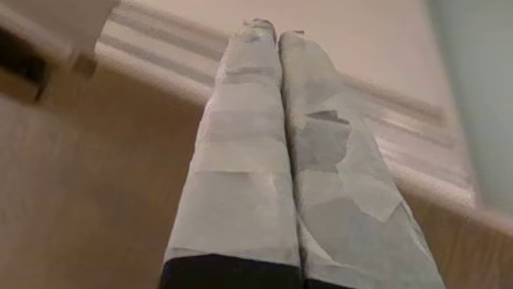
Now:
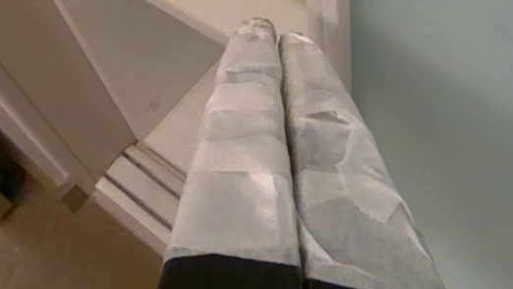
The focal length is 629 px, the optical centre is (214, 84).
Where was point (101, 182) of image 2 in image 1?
[97, 46]
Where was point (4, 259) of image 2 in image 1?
[47, 130]
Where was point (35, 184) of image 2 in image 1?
[51, 65]
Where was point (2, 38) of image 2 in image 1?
out of view
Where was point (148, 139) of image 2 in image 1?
out of view
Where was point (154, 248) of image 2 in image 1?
[158, 84]
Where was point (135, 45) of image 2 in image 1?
out of view
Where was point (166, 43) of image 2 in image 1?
out of view
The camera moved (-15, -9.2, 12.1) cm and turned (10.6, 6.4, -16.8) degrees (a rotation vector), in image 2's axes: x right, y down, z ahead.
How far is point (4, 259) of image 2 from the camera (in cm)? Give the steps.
Same point in image 1: (47, 130)
Lens distortion: small
Corrected for the turn = (47, 130) rotated by (-10.6, -6.4, 16.8) degrees = (-59, 187)
Parallax in y = 187 − 259 = -72 px
Pixels from centre = 187 − 84 = 103 px
Depth = (focal length × move down − pixels from centre × move ahead) ÷ parallax = (629 × (-9.2) − 103 × 12.1) ÷ (-72) = (-5786.8 − 1246.3) ÷ (-72) = -7033.1 ÷ (-72) = 97.7 cm
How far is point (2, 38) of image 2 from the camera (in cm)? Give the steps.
Same point in image 1: out of view, so can't triangulate
Depth ≈ 68.3 cm
